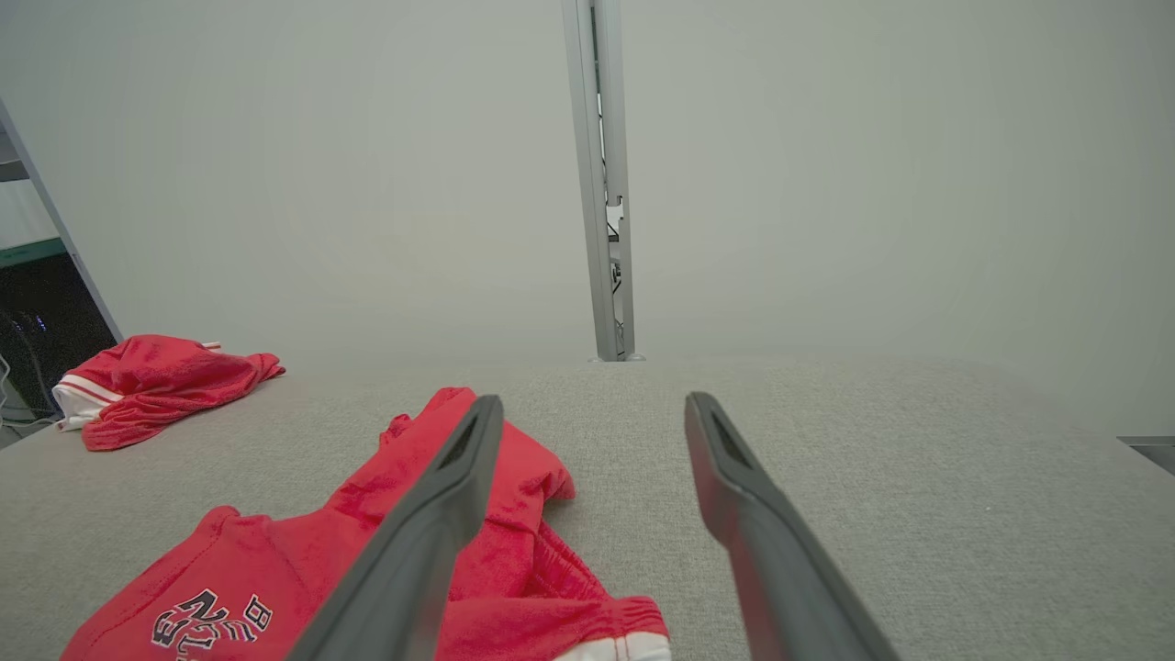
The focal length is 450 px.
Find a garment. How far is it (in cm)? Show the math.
Location: (161, 377)
Edge pixels: (142, 335), (180, 418)
Apparent size = √((180 − 142)² + (418 − 335)²) = 91 px
Actual size ≈ 8.7 cm
Depth = focal length × actual size / apparent size = 450 × 8.7 / 91 = 43.0 cm
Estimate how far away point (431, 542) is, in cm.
7.2
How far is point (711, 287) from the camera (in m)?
0.74
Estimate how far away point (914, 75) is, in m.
0.57
